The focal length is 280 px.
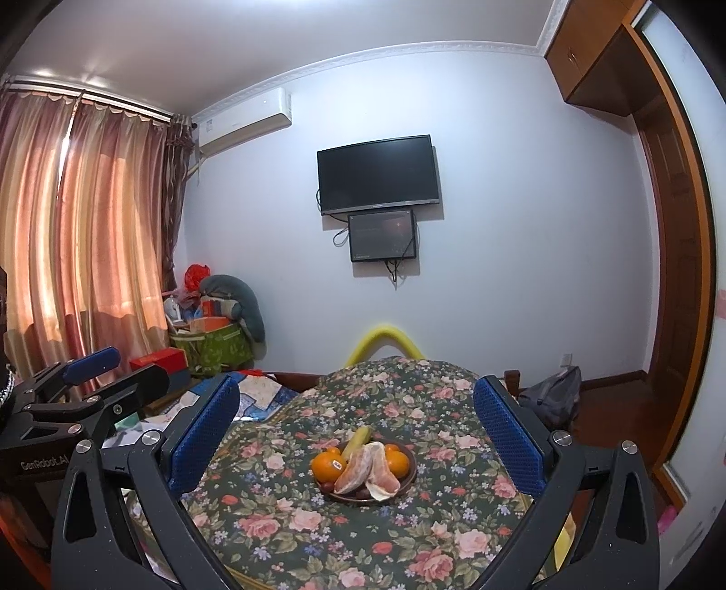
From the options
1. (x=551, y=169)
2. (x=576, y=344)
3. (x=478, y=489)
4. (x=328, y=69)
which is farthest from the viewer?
(x=328, y=69)

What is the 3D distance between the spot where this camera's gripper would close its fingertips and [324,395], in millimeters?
796

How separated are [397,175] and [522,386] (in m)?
1.559

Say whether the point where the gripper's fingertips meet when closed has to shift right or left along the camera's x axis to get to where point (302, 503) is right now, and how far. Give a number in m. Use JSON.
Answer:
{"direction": "left", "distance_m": 0.090}

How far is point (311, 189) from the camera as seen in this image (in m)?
1.739

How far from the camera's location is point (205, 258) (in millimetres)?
2054

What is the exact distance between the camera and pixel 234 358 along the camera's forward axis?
1.771m

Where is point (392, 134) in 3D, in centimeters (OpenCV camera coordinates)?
(23.9, -105.1, 154.0)

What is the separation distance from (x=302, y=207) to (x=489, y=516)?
1.838 m

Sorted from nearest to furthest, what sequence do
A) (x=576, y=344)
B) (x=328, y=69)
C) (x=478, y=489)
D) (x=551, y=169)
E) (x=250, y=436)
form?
(x=478, y=489), (x=250, y=436), (x=551, y=169), (x=576, y=344), (x=328, y=69)

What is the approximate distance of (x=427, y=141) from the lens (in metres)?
1.426

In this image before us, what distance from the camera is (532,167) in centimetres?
133.5

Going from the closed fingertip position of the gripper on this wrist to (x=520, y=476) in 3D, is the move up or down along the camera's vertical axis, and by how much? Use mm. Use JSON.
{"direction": "down", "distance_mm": 27}

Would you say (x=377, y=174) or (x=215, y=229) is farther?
(x=215, y=229)

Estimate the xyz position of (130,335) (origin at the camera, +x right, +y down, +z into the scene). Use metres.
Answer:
(-1.506, 0.229, 1.442)

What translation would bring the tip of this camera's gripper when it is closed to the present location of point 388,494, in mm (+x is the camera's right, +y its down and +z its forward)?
(53, 273, 241)

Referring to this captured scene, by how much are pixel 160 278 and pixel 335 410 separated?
5.974ft

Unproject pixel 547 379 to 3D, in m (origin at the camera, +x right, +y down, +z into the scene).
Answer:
(1.135, 0.460, 1.316)

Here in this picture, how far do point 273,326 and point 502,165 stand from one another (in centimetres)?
187.5

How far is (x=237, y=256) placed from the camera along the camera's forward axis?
1960 millimetres

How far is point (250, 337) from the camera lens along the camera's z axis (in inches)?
75.02

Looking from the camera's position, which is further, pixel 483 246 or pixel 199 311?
pixel 199 311

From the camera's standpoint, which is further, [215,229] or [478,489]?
[215,229]

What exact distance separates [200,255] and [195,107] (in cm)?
135.7

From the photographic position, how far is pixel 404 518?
1.091 feet

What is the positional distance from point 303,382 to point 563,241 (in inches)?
66.61

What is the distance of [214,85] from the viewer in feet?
4.972
